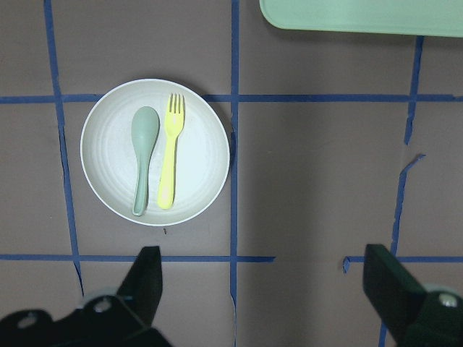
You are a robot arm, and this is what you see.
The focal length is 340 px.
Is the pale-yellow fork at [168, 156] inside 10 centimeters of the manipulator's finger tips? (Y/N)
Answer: N
